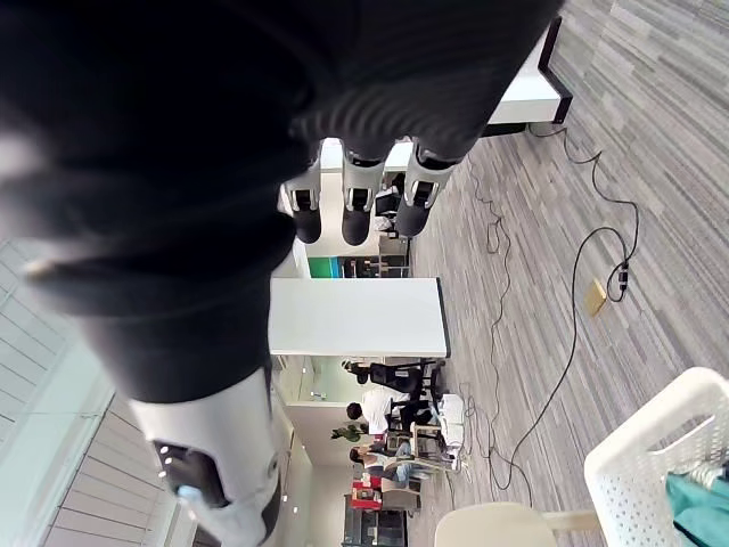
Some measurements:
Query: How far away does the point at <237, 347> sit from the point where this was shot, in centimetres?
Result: 6.2 centimetres
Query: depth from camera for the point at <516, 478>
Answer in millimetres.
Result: 1911 millimetres
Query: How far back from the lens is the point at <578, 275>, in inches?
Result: 54.3 inches
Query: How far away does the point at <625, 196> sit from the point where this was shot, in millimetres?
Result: 1102 millimetres
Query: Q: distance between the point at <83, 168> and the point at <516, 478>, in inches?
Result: 92.8 inches
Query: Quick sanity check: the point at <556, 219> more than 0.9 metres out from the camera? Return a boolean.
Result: True
